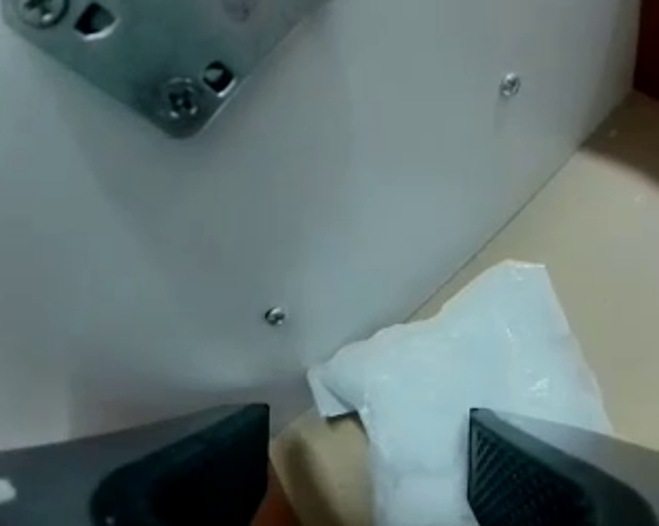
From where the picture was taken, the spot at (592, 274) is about 101 millimeters away.
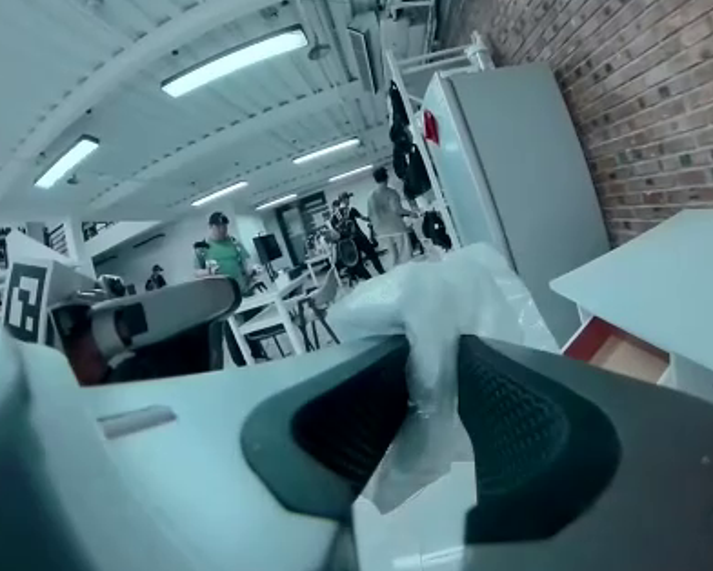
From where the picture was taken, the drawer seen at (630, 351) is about 486 millimeters away.
